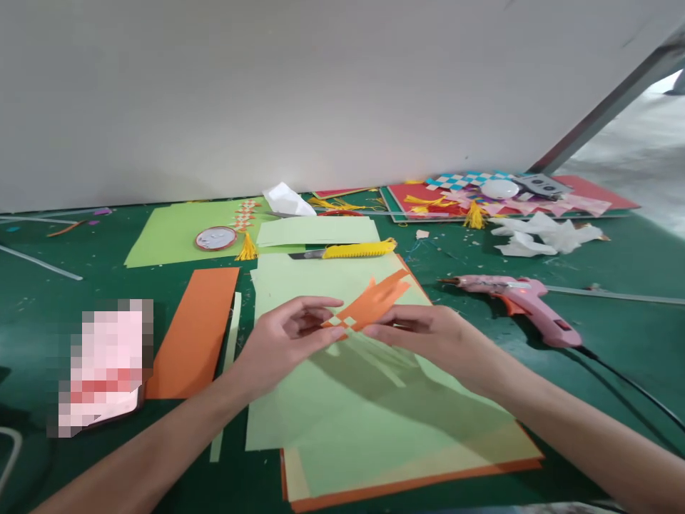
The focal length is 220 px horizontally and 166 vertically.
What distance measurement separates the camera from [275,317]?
0.201m

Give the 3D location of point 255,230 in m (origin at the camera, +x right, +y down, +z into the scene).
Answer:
(-0.165, -0.067, 0.392)

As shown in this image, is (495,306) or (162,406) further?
(495,306)

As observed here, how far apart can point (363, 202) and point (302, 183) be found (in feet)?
0.540

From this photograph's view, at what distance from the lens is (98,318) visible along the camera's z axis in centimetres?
24.3

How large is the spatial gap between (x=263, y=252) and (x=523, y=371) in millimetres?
330

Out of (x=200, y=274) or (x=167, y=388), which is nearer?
(x=167, y=388)

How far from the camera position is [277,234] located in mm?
385

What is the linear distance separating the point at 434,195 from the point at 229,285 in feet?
1.480

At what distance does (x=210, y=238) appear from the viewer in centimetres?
36.0

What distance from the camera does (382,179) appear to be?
555mm

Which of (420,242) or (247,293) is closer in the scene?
(247,293)

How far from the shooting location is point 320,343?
188 mm

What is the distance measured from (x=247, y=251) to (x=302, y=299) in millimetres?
194

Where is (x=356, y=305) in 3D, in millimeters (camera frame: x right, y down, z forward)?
(11, 60, 213)

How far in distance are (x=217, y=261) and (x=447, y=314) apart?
32.1 centimetres

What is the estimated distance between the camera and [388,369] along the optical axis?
22.0 cm

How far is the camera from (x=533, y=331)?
31.0cm

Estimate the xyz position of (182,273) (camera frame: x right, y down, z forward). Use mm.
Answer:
(-251, 35, 305)

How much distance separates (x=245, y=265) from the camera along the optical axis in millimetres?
332

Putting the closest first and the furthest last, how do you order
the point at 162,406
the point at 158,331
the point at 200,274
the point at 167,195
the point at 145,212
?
the point at 162,406 < the point at 158,331 < the point at 200,274 < the point at 145,212 < the point at 167,195

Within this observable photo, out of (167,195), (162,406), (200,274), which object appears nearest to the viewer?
(162,406)

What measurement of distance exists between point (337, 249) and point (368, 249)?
4.8 centimetres
